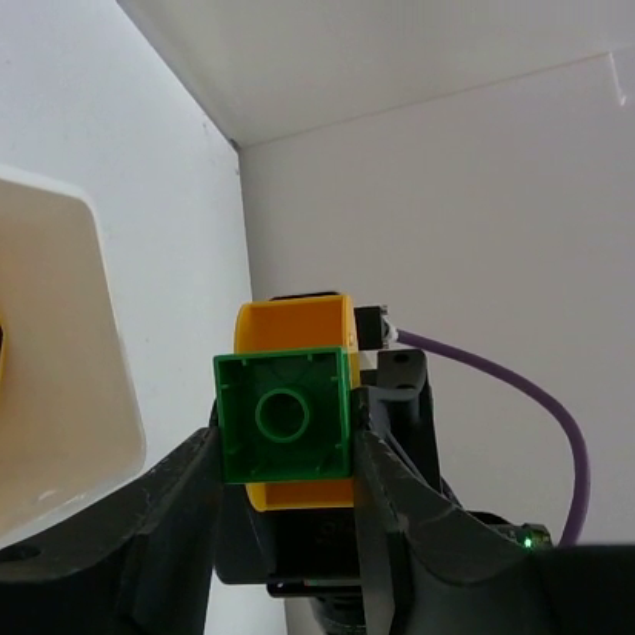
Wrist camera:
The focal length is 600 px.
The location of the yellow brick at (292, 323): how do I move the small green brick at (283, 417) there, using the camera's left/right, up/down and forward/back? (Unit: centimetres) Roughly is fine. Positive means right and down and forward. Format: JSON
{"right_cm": 0, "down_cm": -3, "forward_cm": 3}
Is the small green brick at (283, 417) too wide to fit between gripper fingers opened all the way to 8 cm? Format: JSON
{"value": false}
